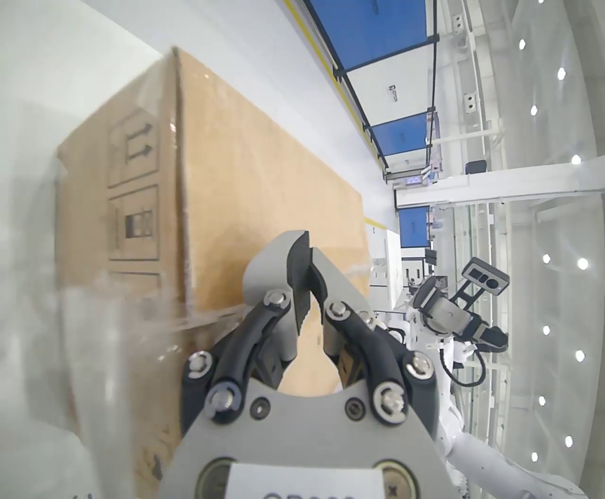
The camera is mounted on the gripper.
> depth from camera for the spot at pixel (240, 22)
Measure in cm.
125.4 cm.
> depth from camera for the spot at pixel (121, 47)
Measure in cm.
20.1 cm.
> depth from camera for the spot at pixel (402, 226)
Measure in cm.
573.3 cm.
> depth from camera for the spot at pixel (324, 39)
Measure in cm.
216.5 cm.
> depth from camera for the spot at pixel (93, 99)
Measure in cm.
18.5 cm.
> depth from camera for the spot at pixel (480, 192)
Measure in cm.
434.5 cm.
